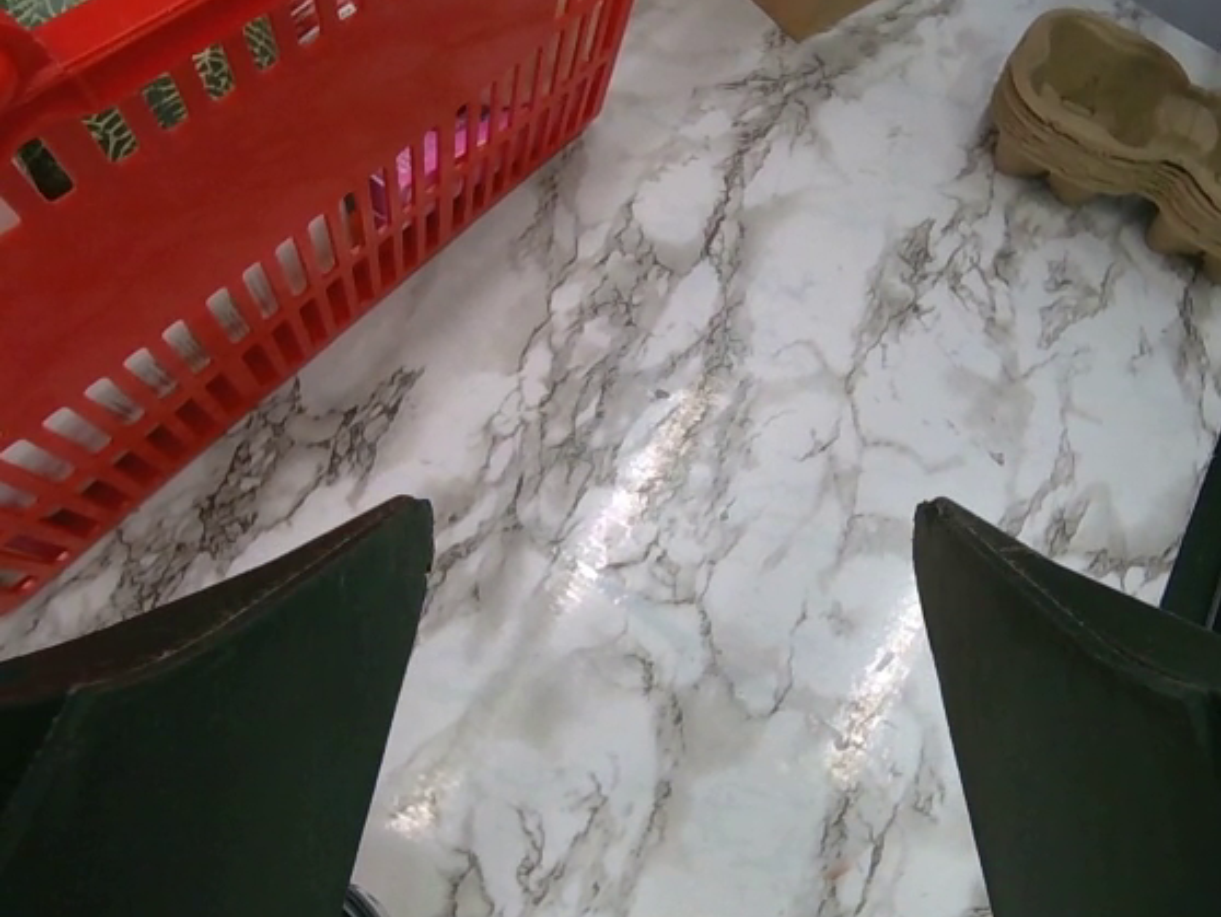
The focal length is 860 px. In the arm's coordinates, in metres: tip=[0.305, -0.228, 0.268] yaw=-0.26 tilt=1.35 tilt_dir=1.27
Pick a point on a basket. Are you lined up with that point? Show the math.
Basket: pixel (202, 261)
Spot straight below the gripper: (595, 716)
Gap right in the picture: about -0.143 m
Gap up in the picture: about 0.122 m
Picture right, in the arm's axes = (cos(yaw), sin(yaw)) = (cos(-0.26), sin(-0.26)) = (0.966, -0.257)
Picture up, in the arm's axes = (-sin(yaw), cos(yaw)) = (0.257, 0.966)
Move = gap right * picture right + gap up * picture up = -0.143 * (0.966, -0.257) + 0.122 * (0.257, 0.966) = (-0.107, 0.155) m
New position = tip + move = (0.305, -0.228) + (-0.107, 0.155) = (0.198, -0.073) m
Length of the move = sqrt((-0.107)^2 + 0.155^2) = 0.188 m
Lined up (within 0.02 m)? 0.188 >= 0.02, so no
